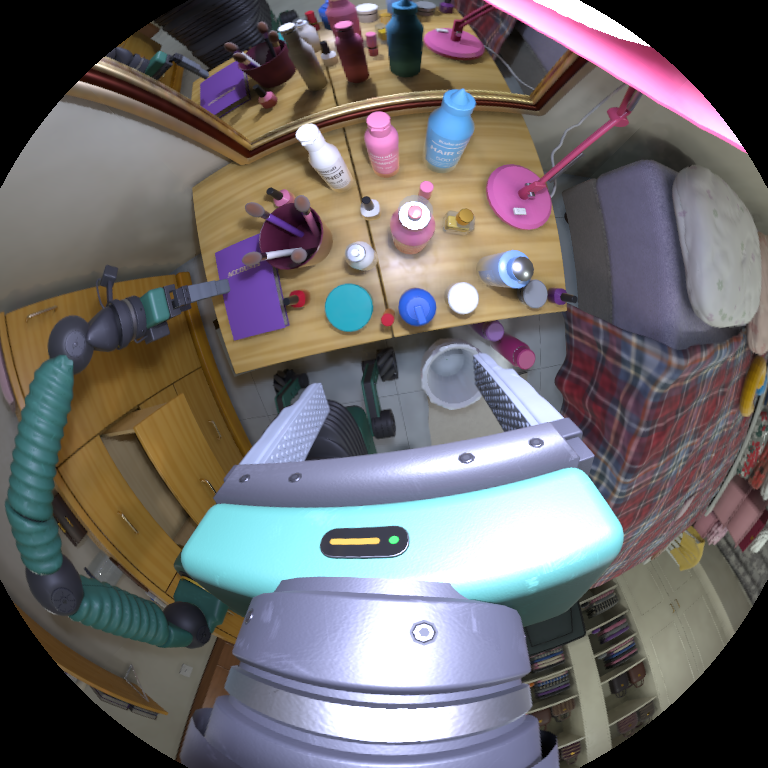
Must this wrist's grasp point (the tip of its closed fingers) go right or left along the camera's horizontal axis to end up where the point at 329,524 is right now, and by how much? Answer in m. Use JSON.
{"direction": "left", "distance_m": 0.023}

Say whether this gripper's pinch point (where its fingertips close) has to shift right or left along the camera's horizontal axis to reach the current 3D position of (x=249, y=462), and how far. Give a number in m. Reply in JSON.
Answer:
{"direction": "left", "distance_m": 0.071}

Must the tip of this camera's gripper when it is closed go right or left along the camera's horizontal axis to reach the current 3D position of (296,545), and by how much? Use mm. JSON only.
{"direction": "left", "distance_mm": 29}

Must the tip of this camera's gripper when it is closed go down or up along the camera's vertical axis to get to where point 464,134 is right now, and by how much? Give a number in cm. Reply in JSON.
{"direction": "up", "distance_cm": 33.0}

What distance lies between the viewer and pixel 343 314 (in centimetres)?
43.7

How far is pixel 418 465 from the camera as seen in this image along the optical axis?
0.067 metres

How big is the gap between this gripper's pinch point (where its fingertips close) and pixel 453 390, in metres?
0.739

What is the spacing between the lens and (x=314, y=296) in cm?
46.1

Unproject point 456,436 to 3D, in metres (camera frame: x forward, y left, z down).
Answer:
(1.084, -0.315, 0.228)

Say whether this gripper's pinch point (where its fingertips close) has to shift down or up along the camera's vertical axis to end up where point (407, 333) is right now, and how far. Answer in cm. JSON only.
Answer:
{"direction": "up", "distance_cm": 9.5}

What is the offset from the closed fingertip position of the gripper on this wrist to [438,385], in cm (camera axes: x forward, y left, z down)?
(71.5, -18.2, 0.5)

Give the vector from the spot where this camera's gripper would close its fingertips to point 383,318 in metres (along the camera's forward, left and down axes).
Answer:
(0.213, 0.011, -0.103)

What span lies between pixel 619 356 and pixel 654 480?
49.5 centimetres

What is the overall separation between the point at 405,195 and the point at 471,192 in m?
0.122

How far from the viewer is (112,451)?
20.33 inches

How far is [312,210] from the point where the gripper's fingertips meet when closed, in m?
0.313

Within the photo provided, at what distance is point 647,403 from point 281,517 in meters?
0.796

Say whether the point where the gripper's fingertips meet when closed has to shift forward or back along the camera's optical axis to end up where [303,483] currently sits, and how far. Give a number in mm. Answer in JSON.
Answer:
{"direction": "back", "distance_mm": 116}

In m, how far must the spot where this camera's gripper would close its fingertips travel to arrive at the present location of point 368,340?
0.317

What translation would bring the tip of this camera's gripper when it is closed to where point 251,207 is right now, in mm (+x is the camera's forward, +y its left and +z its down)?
(77, 189, -239)
